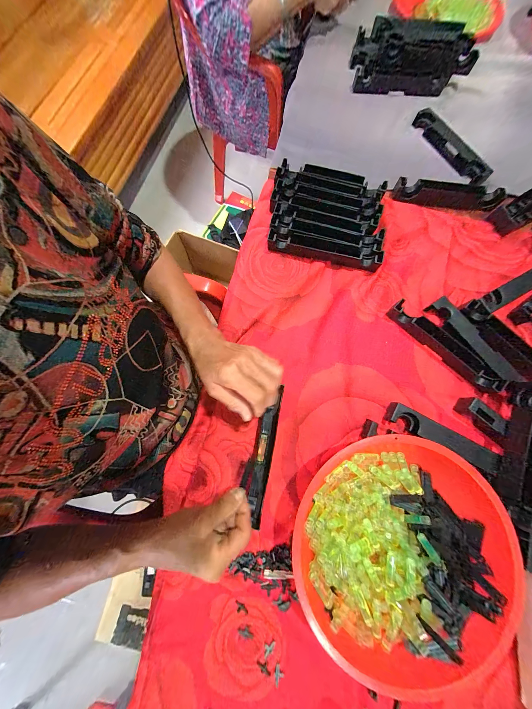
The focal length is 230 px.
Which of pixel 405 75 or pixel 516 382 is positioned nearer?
pixel 516 382

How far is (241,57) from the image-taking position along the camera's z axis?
56.4 cm

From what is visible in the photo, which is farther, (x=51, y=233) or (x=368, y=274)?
(x=368, y=274)

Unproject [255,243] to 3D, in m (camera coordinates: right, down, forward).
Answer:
(-0.020, -0.201, 0.418)

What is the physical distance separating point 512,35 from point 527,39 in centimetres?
3.6

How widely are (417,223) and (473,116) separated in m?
0.382

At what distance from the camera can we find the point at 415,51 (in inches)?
20.60

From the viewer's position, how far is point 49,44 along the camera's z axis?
3.348 feet

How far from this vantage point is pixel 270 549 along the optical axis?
1.048 feet

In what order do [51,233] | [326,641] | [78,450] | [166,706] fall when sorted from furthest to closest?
[166,706] → [326,641] → [78,450] → [51,233]

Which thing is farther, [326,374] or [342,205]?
[342,205]

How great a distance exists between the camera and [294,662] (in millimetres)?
297

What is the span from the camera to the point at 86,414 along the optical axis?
0.693 ft

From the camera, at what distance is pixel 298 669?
29.4cm

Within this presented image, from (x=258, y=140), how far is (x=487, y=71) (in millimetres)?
607

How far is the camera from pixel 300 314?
38.4 cm

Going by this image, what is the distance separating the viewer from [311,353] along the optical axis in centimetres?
37.2

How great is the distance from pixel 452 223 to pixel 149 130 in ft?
4.287

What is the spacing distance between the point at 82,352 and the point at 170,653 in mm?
406

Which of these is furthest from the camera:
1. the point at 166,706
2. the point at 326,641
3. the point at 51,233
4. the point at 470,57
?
the point at 470,57

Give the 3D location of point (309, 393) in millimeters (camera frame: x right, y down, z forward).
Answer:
(68, 61, 356)

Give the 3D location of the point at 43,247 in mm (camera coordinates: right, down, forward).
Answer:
(-162, -78, 168)

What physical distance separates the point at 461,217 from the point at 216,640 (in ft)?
2.566
